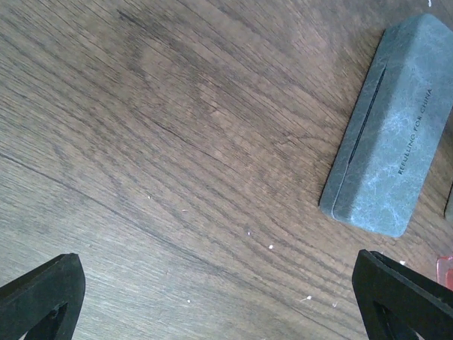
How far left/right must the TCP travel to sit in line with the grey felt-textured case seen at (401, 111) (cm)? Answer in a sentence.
Relative to the jaws, the side-to-side position of the grey felt-textured case seen at (401, 111) is 13.1 cm right.

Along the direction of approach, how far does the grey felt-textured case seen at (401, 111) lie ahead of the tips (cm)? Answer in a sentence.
To be level with the grey felt-textured case seen at (401, 111), the gripper must still advance 13.3 cm.

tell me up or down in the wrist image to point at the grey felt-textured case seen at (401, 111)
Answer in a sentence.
For the fingers to point right at the grey felt-textured case seen at (401, 111), the wrist-cam view says move up.

